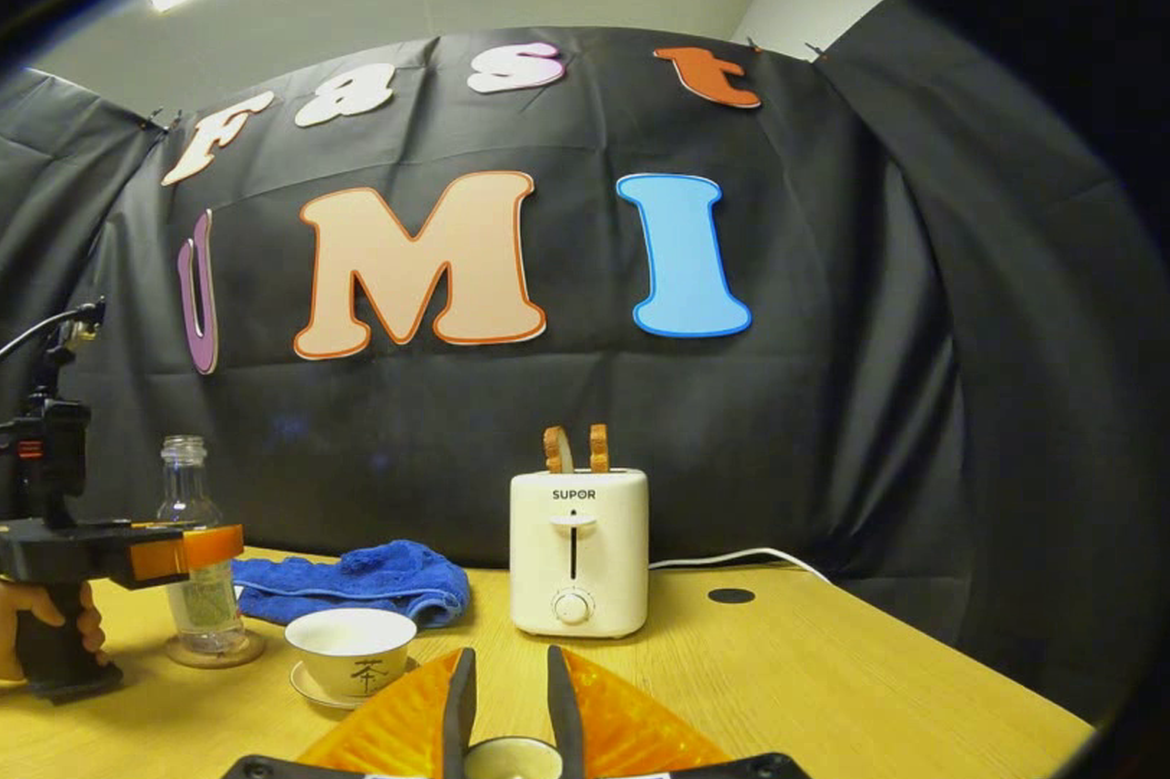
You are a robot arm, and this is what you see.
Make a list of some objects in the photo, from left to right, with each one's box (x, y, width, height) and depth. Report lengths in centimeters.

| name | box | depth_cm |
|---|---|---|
| clear glass bottle | [156, 435, 92, 219] | 29.0 |
| blue towel | [232, 540, 236, 89] | 45.3 |
| orange letter | [294, 171, 252, 189] | 59.5 |
| white toaster | [509, 468, 139, 170] | 38.4 |
| blue letter | [617, 174, 134, 163] | 56.4 |

